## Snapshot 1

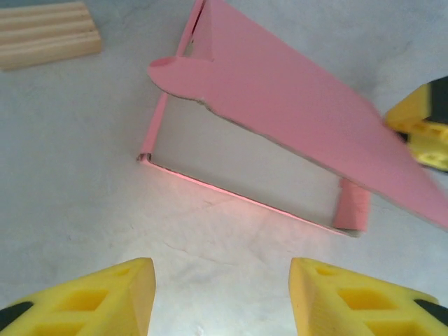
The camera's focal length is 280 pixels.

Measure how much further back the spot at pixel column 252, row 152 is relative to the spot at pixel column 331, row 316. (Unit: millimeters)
177
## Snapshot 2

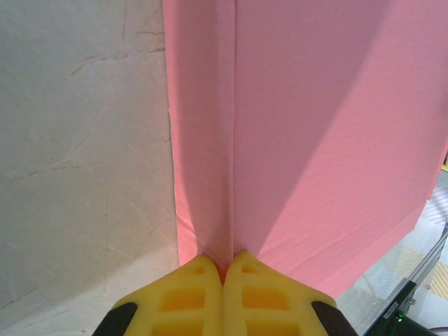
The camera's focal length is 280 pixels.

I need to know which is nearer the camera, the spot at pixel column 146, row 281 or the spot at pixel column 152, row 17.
spot at pixel column 152, row 17
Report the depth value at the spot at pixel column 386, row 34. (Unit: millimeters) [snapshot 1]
363
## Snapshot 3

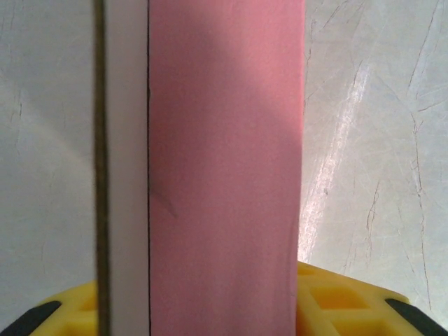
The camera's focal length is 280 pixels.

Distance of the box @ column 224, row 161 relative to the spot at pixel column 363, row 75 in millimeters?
172
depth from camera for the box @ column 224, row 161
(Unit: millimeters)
55
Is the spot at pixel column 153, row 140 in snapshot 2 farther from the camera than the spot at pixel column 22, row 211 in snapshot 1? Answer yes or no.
No
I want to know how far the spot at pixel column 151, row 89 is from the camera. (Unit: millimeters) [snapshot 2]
82
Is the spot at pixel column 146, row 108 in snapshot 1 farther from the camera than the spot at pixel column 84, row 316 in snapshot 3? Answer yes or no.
Yes
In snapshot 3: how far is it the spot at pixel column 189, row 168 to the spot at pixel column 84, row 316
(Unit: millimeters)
40
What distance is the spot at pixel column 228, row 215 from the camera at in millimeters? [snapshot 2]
89
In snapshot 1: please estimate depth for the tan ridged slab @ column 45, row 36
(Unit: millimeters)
164
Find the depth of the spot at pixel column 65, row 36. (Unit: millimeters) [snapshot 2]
64
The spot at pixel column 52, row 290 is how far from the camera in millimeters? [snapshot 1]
68
